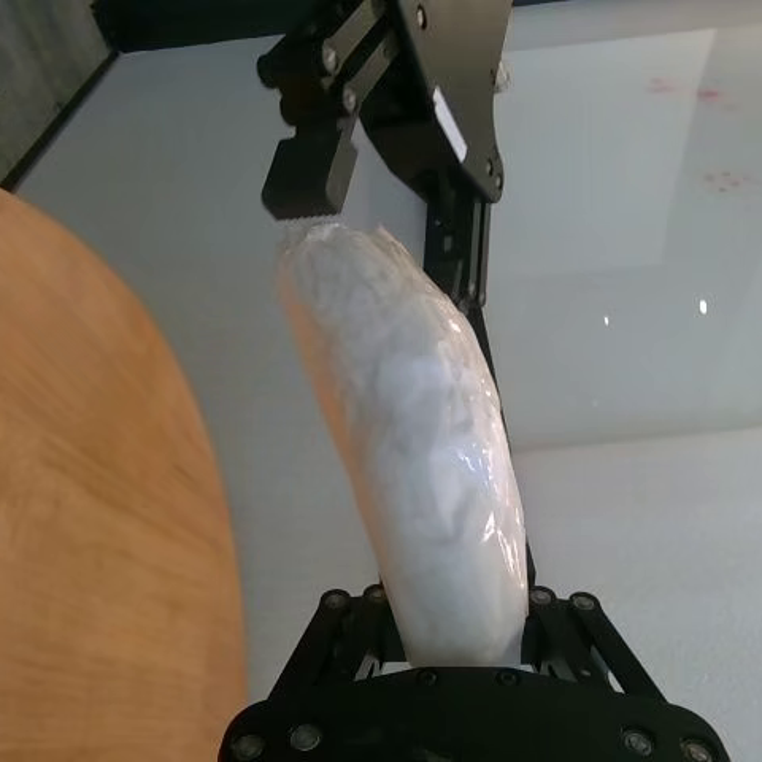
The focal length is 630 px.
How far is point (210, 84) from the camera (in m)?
1.828
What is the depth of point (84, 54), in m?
1.938
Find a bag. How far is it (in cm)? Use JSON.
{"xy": [415, 461], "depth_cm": 13.3}
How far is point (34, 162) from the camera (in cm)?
158.2
